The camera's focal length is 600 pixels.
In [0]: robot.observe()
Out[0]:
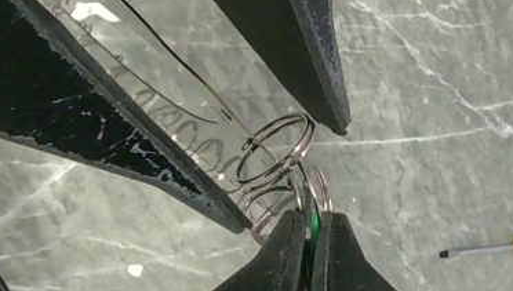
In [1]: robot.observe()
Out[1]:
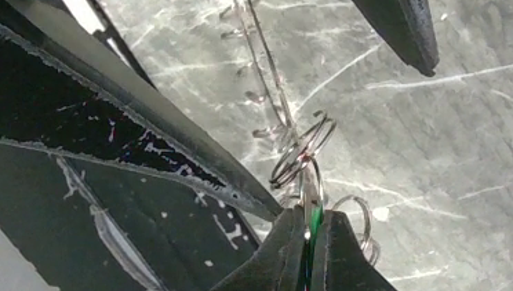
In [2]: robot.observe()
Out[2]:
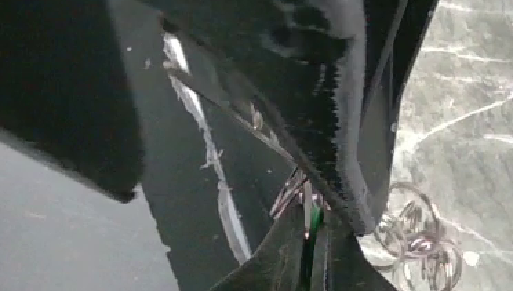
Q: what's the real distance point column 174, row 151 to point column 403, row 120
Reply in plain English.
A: Roughly 0.15 m in a straight line.
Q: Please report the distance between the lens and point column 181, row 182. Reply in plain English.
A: Maybe 0.41 m.
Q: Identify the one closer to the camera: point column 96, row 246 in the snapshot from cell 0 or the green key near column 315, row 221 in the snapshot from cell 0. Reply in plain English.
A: The green key near column 315, row 221 in the snapshot from cell 0 is closest.
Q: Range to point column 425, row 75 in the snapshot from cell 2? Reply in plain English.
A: 0.37 m from the camera.
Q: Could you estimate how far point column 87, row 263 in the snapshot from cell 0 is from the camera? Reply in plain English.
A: The camera is 0.42 m from point column 87, row 263 in the snapshot from cell 0.
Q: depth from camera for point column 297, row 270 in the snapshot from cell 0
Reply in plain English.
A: Roughly 0.10 m from the viewpoint.
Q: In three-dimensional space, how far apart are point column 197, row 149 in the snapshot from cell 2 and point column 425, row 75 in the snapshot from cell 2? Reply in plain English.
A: About 0.16 m.
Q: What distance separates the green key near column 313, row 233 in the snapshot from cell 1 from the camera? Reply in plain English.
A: It's roughly 0.12 m from the lens.
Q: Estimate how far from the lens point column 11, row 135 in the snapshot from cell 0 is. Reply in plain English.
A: Somewhere near 0.09 m.
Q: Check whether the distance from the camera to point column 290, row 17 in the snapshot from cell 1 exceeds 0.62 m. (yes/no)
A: no
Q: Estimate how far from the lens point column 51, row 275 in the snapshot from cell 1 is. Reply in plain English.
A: About 0.38 m.
